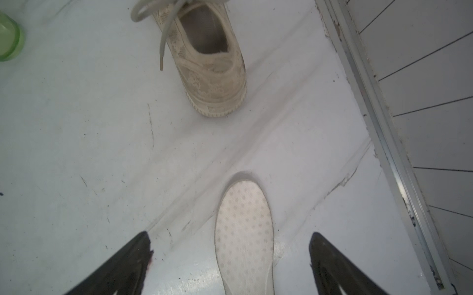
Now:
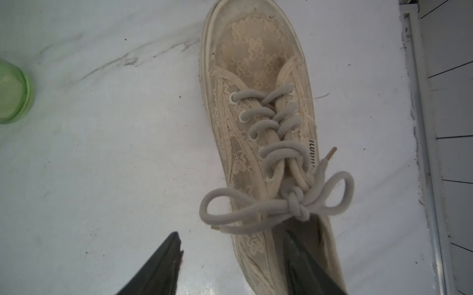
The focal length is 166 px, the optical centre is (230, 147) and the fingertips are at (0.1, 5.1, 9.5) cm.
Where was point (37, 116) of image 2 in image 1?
[28, 50]
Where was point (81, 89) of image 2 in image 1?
[56, 22]
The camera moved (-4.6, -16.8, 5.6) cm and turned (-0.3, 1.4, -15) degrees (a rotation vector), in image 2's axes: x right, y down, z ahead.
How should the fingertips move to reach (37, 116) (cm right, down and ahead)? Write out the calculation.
Same point in image 1: (28, 50)
Lens distortion: small
Without the rotation = (28, 50) rotated by (0.3, -1.4, 15) degrees = (50, -5)
Disparity in y = -5 - 116 = -121 px
Pixels from centre = -5 - 147 = -152 px
Depth = (focal length · move down - pixels from centre · move ahead) / disparity = (166 · (-16.8) - (-152) · 5.6) / (-121) = (-2788.8 - (-851.2)) / (-121) = -1937.6 / (-121) = 16.0 cm
Right of the camera ≈ -18.7 cm
Down from the camera ≈ -2.8 cm
From the fingertips = (right, down, depth) - fingertips = (-18.7, -2.8, 16.0) - (0.1, 5.1, 9.5) = (-18.8, -7.9, 6.5) cm
Is that point where the fingertips would close? no
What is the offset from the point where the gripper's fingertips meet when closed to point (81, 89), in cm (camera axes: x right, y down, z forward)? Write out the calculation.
Same point in image 1: (56, 22)
Lens distortion: small
Without the rotation = (56, 22) rotated by (0.3, -1.4, 15) degrees = (86, -25)
Disparity in y = -25 - 89 = -114 px
Pixels from centre = -25 - 147 = -172 px
Depth = (focal length · move down - pixels from centre · move ahead) / disparity = (166 · (-16.8) - (-172) · 5.6) / (-114) = (-2788.8 - (-963.2)) / (-114) = -1825.6 / (-114) = 16.0 cm
Right of the camera ≈ -14.4 cm
Down from the camera ≈ -5.3 cm
From the fingertips = (right, down, depth) - fingertips = (-14.4, -5.3, 16.0) - (0.1, 5.1, 9.5) = (-14.5, -10.4, 6.5) cm
Is that point where the fingertips would close? no
